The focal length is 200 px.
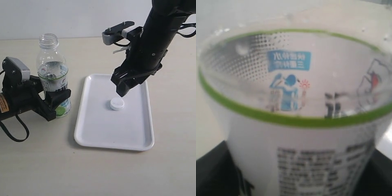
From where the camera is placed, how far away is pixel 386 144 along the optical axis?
234 mm

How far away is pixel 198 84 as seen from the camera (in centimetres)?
30.7

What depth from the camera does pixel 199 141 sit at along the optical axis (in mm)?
227

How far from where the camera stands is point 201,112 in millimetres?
262

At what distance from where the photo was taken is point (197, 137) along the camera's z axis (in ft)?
0.758

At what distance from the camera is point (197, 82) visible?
31.2cm

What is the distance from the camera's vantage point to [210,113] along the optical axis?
26.1 cm
